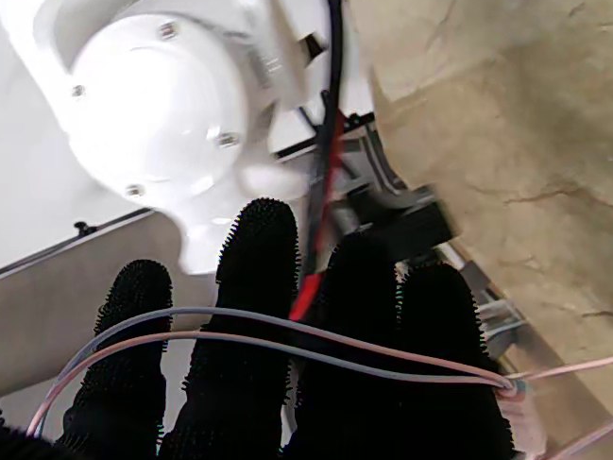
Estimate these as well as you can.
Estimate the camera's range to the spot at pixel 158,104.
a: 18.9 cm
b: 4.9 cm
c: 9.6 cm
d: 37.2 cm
a: 18.9 cm
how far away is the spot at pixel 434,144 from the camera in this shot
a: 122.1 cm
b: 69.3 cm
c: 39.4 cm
b: 69.3 cm
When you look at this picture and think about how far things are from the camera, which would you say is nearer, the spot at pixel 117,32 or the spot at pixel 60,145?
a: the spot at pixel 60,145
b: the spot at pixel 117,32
b: the spot at pixel 117,32
